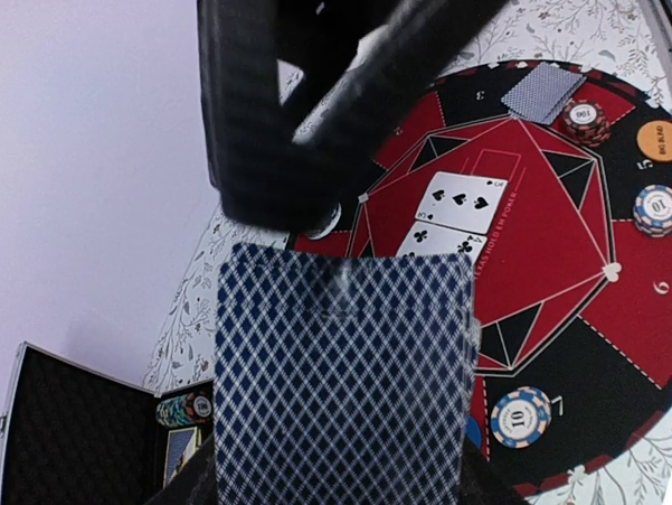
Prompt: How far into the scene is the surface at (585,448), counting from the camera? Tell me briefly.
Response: About 20.1 cm from the camera.

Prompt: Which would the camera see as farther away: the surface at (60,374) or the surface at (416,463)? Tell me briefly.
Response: The surface at (60,374) is the more distant one.

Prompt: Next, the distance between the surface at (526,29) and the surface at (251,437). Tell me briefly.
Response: It comes to 56.2 cm.

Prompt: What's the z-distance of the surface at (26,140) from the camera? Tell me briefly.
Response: 42.7 cm, roughly.

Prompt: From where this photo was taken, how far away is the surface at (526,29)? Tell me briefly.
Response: Maybe 41.8 cm.

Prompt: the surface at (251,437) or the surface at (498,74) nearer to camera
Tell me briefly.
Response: The closer one is the surface at (251,437).

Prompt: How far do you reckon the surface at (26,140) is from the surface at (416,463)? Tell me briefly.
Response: Just about 63.7 cm.

